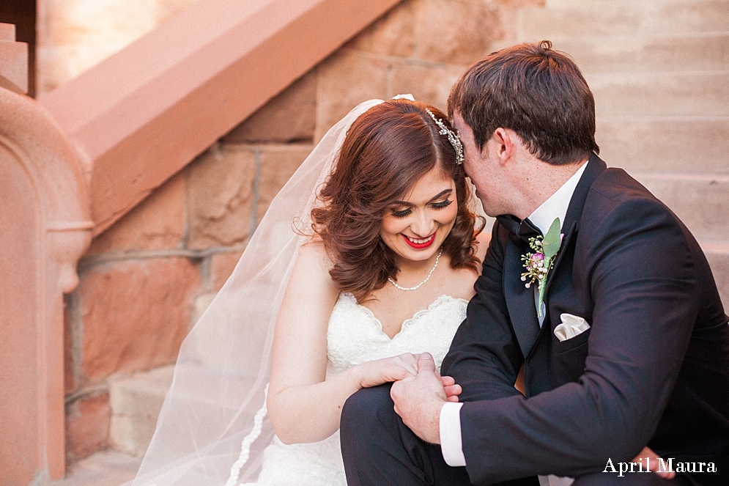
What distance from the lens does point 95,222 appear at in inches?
106

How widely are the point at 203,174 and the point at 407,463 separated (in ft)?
5.48

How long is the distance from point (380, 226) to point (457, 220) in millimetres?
301

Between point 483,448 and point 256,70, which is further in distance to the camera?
point 256,70

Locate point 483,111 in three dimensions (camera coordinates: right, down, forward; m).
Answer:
(0.33, -0.37, 2.05)

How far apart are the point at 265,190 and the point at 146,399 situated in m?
1.05

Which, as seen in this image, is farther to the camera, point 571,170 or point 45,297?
point 45,297

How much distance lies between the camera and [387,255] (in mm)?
2422

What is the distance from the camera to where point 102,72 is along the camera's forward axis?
118 inches

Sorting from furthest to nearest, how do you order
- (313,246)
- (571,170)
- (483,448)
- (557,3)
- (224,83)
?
(557,3)
(224,83)
(313,246)
(571,170)
(483,448)

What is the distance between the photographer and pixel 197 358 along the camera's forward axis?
2.55 m

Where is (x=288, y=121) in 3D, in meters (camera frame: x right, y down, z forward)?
(-0.35, -0.55, 3.35)

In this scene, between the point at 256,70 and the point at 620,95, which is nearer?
the point at 256,70

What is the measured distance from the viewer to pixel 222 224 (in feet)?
10.5

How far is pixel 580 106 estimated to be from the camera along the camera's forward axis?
6.41ft

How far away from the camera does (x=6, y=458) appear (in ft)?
8.25

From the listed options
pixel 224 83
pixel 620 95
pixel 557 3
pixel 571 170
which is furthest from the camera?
pixel 557 3

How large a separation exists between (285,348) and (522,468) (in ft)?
2.80

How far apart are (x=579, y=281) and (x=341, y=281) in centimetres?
78

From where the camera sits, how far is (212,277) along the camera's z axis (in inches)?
126

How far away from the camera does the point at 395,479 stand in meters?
1.90

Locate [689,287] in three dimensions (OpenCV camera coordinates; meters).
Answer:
(0.73, 0.10, 1.66)

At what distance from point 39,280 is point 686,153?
2758mm
